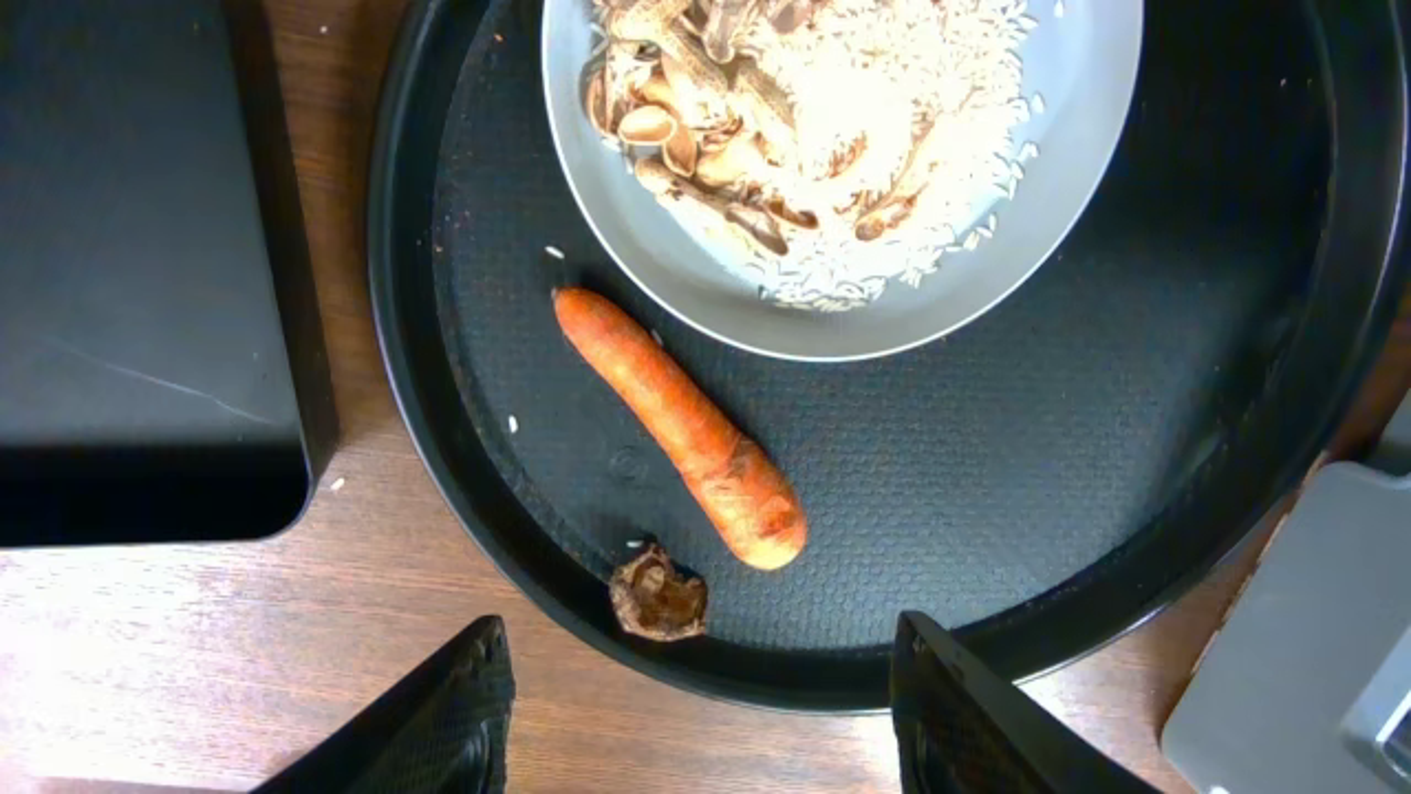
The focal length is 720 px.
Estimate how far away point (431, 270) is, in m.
0.25
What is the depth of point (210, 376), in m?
0.26
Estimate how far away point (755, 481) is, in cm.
26.0
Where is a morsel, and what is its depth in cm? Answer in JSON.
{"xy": [660, 594], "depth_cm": 28.4}
